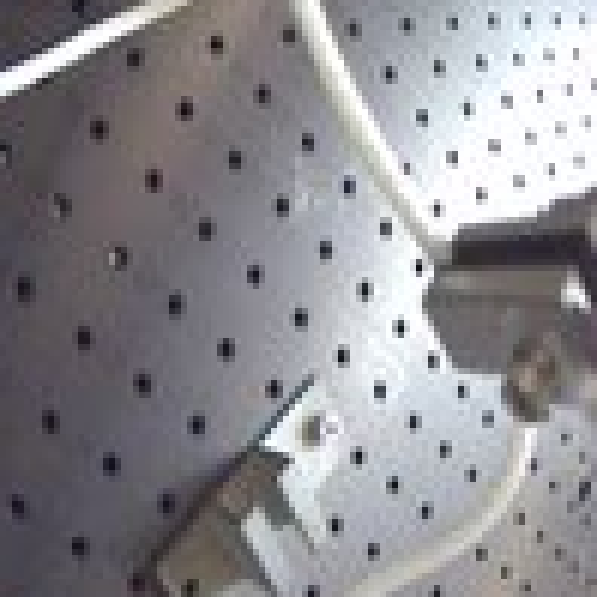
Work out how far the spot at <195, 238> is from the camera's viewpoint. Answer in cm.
23.3
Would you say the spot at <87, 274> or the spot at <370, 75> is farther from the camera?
spot at <370, 75>
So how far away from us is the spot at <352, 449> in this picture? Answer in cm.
27.8
